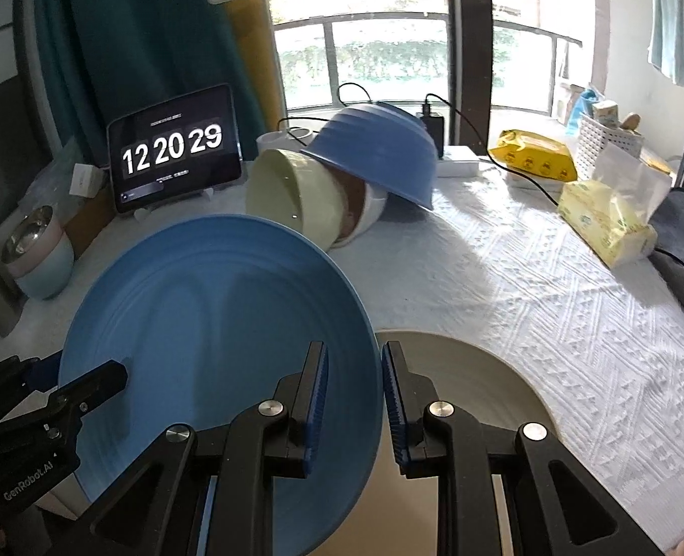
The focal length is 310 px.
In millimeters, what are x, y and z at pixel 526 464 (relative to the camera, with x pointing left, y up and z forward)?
(-44, -46, 55)

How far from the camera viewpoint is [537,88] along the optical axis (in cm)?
151.9

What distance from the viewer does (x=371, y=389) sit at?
5.04 inches

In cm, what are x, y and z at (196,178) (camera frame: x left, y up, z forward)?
(23.7, 15.9, 44.7)

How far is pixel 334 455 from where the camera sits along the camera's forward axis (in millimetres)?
116

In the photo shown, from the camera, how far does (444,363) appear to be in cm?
19.0

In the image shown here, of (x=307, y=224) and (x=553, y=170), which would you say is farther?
(x=553, y=170)

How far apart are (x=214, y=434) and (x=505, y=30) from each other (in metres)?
2.28

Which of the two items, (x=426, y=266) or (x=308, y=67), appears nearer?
(x=426, y=266)

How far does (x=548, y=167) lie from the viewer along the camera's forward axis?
0.35 meters

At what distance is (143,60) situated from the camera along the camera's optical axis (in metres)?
0.36

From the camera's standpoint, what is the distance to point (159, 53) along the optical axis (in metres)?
0.36

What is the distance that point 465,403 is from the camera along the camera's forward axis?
0.577 feet

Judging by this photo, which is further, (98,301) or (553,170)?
(553,170)

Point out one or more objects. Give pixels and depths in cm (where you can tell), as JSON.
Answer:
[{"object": "cream plate", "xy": [463, 392], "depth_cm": 17.9}, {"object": "blue bowl", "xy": [375, 155], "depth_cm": 26.6}, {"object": "white tablecloth", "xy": [534, 292], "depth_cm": 25.0}, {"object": "blue plate", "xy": [217, 321], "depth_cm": 16.1}, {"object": "tipped green bowl", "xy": [289, 195]}]

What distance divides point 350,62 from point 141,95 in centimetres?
160.5

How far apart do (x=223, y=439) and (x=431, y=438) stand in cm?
5.7

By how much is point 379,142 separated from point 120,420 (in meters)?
0.30
